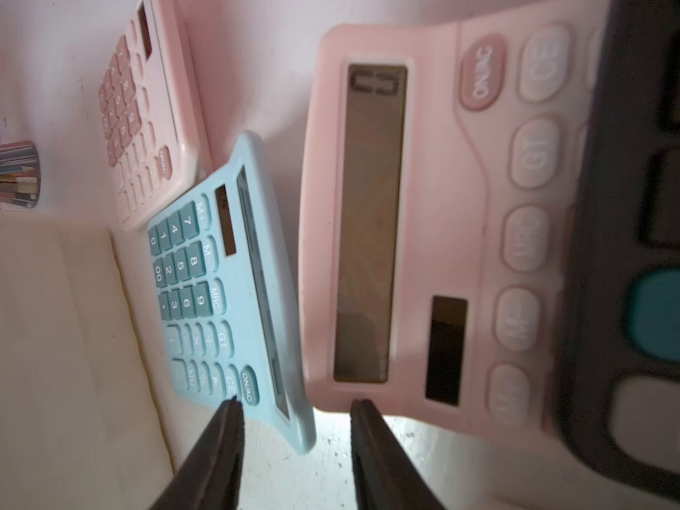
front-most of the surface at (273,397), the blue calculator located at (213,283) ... The surface at (273,397)
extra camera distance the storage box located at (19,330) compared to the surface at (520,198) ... 79 millimetres
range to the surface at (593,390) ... 70 millimetres
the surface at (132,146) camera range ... 176 millimetres
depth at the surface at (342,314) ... 95 millimetres
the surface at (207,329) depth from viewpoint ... 150 millimetres
